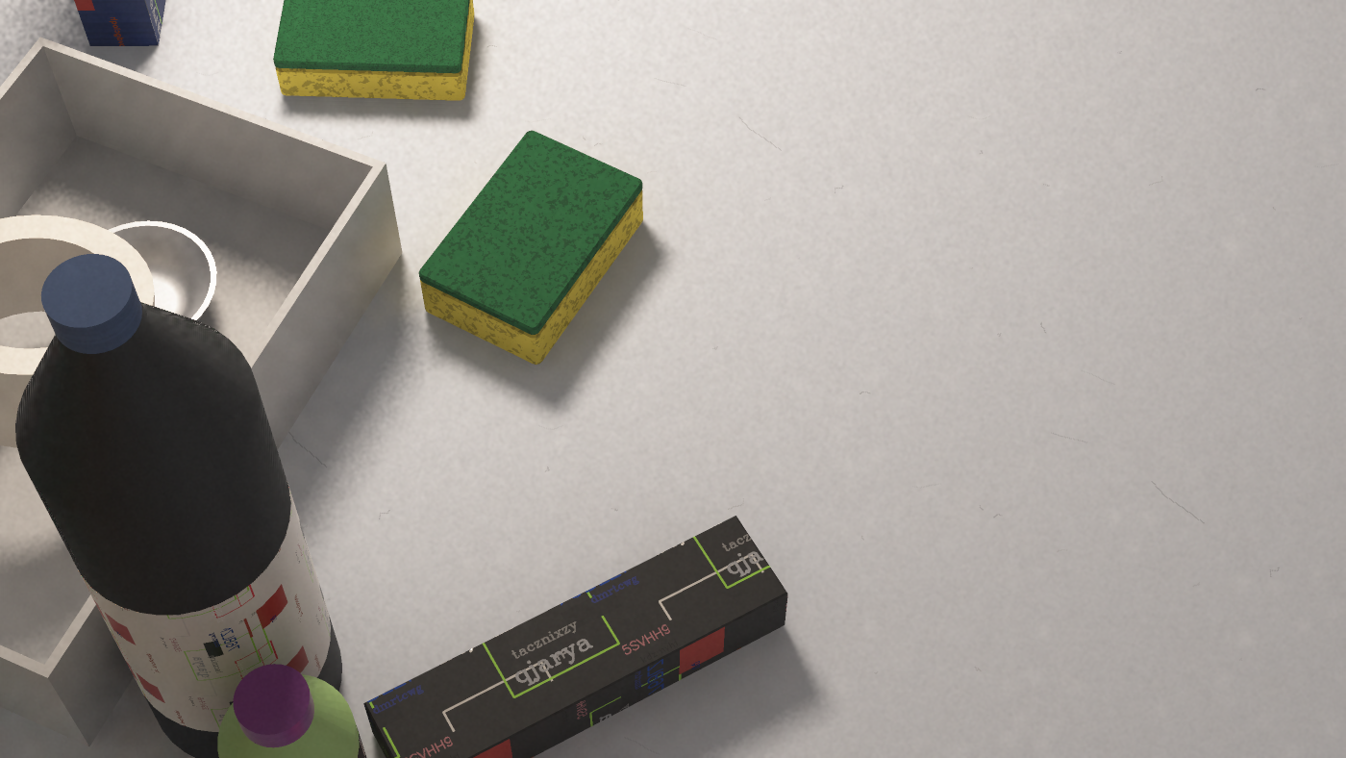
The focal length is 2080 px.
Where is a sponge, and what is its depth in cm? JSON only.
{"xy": [532, 246], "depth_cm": 104.5}
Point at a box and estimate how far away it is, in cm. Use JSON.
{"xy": [587, 654], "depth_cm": 92.5}
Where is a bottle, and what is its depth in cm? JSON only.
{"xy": [170, 499], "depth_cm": 73.7}
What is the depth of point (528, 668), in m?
0.92
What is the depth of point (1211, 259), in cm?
108.4
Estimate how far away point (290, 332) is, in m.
0.99
